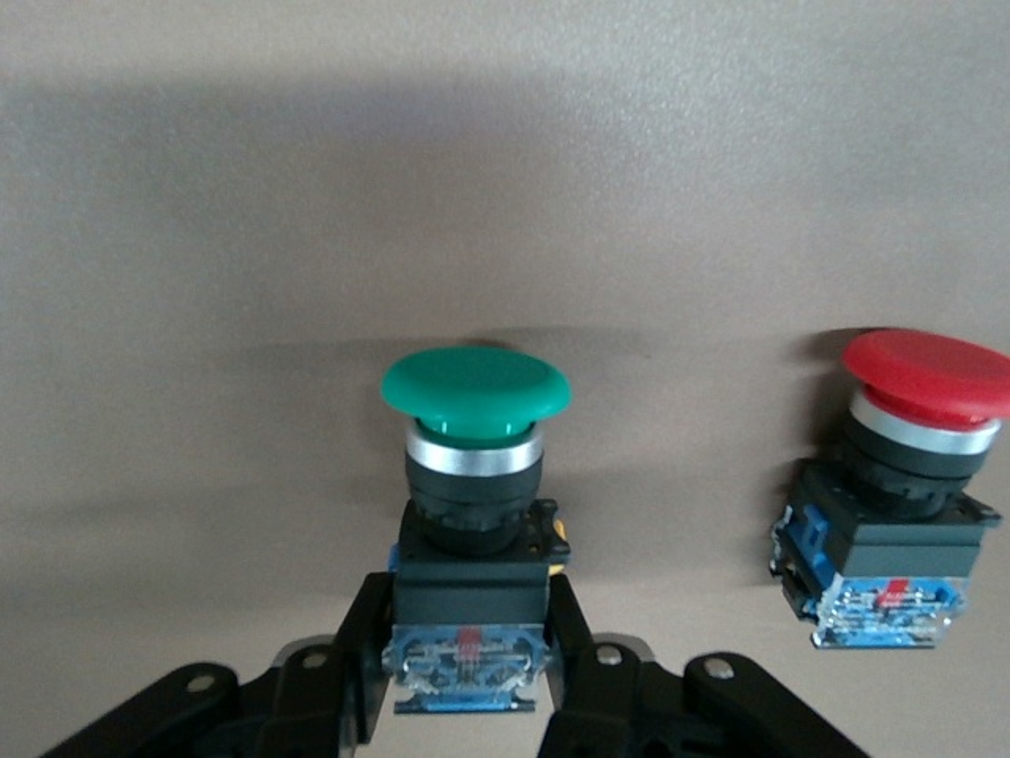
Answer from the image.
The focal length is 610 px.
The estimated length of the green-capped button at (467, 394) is 3.7 cm.
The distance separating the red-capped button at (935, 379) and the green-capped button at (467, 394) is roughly 9.7 cm.
